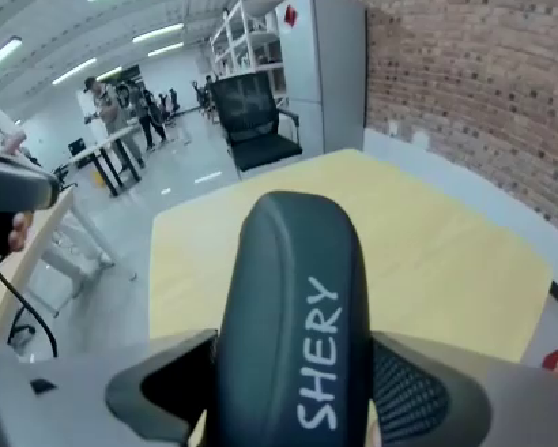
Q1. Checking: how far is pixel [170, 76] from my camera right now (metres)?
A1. Approximately 4.97 meters.

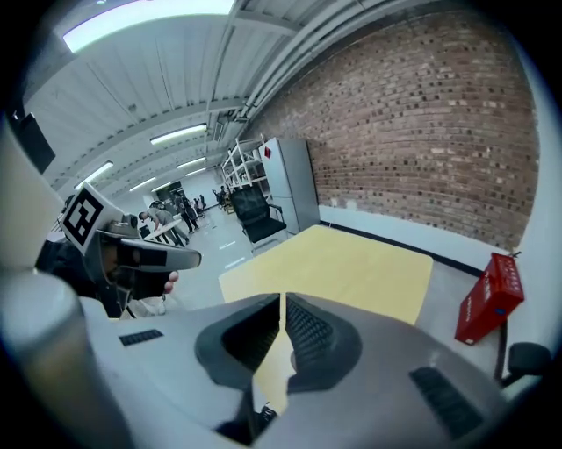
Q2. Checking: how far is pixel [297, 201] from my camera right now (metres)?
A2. Approximately 1.88 meters.

